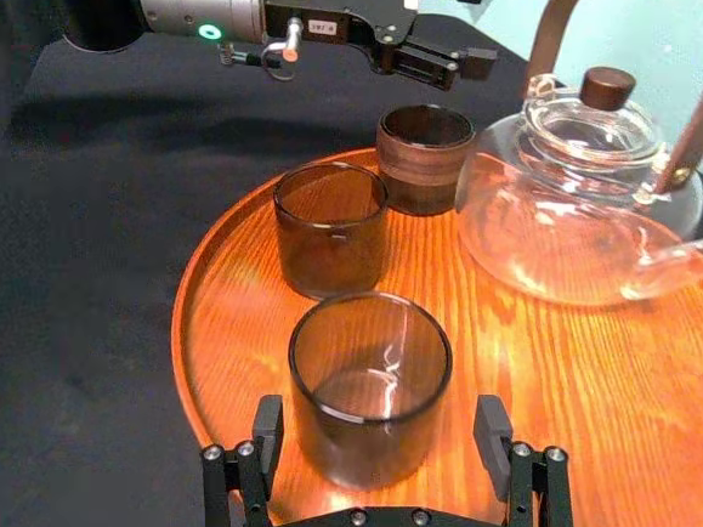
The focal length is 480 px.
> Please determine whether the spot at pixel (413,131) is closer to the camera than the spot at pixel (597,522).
no
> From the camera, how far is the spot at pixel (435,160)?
325mm
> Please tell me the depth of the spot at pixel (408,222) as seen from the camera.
352mm
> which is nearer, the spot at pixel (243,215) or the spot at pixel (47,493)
the spot at pixel (47,493)
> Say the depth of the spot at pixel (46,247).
332mm
